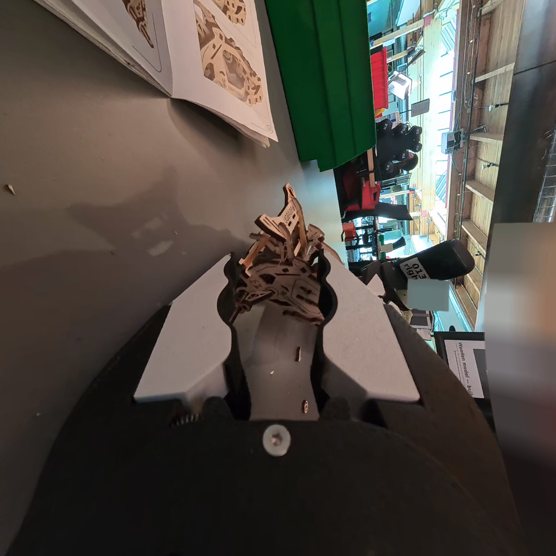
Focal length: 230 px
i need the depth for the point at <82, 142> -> 87 mm
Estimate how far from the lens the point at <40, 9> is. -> 79 mm
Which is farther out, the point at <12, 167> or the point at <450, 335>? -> the point at <450, 335>
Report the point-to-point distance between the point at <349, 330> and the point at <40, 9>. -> 151 mm
